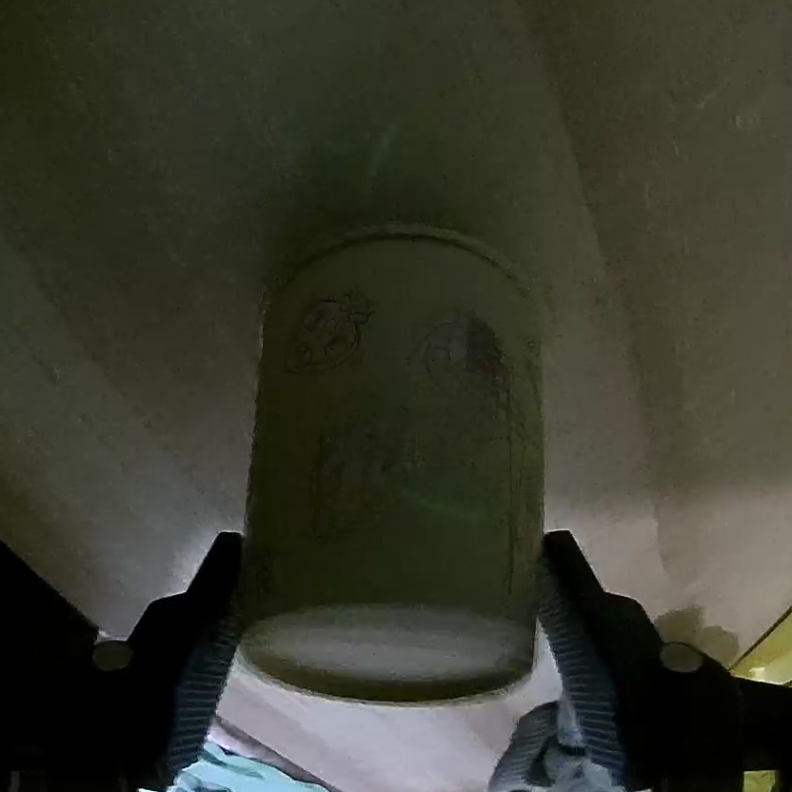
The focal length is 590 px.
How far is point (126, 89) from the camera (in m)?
0.109
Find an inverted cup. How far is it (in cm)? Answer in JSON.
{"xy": [393, 452], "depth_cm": 9.2}
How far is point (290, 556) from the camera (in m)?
0.089
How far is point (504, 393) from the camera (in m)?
0.103
